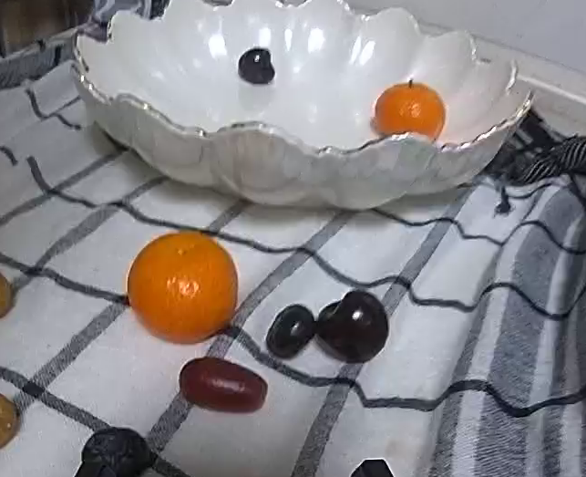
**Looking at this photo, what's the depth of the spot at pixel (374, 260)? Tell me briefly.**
The spot at pixel (374, 260) sits about 10.8 inches away.

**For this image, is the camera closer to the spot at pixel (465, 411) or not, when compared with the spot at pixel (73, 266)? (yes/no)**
yes

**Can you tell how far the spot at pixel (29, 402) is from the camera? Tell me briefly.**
7.5 inches, roughly.

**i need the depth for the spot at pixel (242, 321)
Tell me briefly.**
The spot at pixel (242, 321) sits about 8.9 inches away.

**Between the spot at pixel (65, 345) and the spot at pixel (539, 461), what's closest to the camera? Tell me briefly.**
The spot at pixel (539, 461) is closer to the camera.

